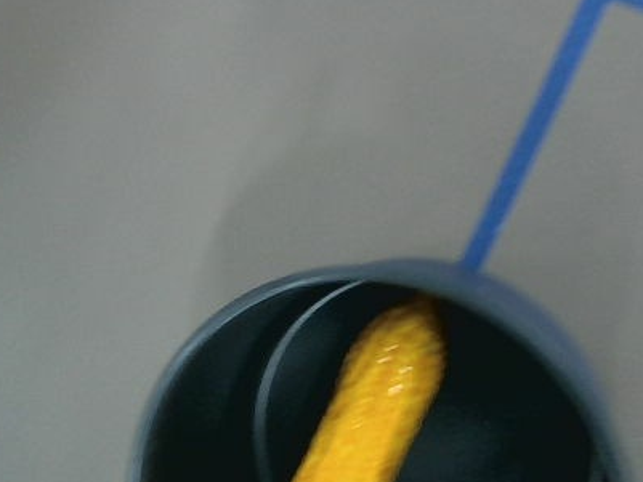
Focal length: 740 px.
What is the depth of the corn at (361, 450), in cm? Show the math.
Physical size ≈ 3.5 cm
Edges: (317, 431), (399, 467)
Apparent size = √((399 - 317)² + (467 - 431)²) = 90 px
Depth = focal length · physical size / apparent size = 740 · 3.5 / 90 = 28.8 cm
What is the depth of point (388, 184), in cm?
31.8
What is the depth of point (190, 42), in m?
0.34
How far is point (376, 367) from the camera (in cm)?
28.5
